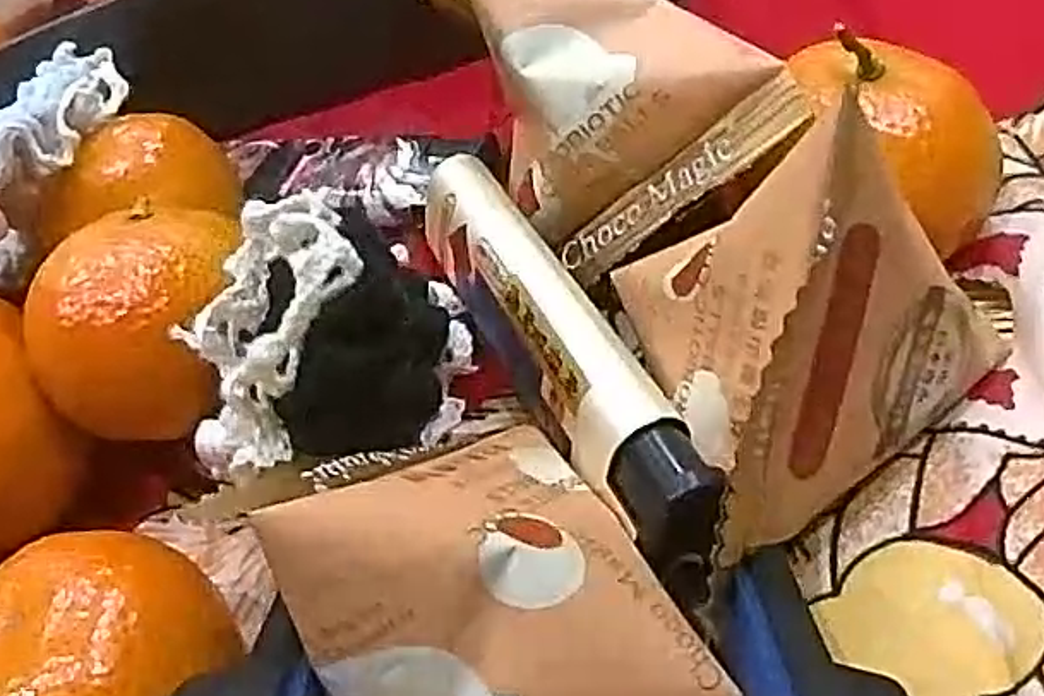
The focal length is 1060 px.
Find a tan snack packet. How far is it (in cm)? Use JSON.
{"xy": [477, 618], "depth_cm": 10.3}
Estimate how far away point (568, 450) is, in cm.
12.4
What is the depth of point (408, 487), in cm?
10.8
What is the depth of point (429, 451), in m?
0.116
